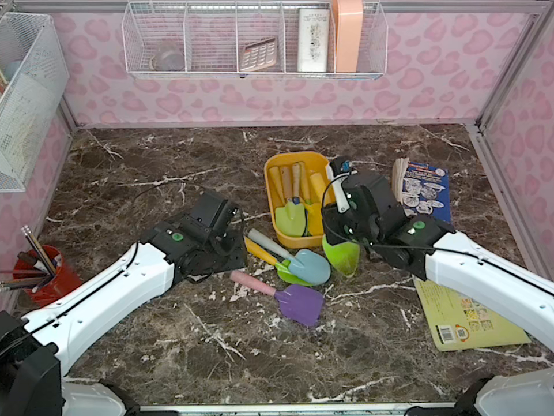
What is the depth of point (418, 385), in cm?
80.4
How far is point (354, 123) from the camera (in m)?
1.25
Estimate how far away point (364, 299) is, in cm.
90.7
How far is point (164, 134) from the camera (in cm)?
121.8
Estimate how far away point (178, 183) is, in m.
1.11
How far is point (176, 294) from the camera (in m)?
0.92
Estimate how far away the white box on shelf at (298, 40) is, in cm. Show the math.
Edge pixels: (298, 8), (298, 72)
Physical span: about 13.8 cm
Apparent span = 72 - 8 = 64 px
Focal length: about 430 px
Depth = focal length * physical span / apparent span = 430 * 13.8 / 64 = 92.7 cm
